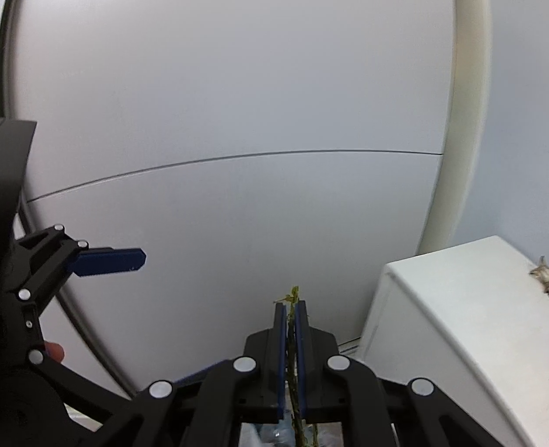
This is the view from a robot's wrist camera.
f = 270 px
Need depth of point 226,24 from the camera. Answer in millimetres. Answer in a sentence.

Point 226,24 has a depth from the camera of 270 mm.

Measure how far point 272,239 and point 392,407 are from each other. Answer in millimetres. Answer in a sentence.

The distance of point 272,239 from point 392,407 is about 386 mm.

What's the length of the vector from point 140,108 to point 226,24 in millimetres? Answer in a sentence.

The real-world distance between point 140,108 and point 226,24 is approximately 149 mm.

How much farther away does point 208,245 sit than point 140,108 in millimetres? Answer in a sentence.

The additional distance from the camera to point 208,245, beyond point 140,108, is 119 mm.

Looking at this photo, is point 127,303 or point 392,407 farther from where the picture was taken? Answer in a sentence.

Given point 127,303 and point 392,407, the farther one from the lens is point 127,303.

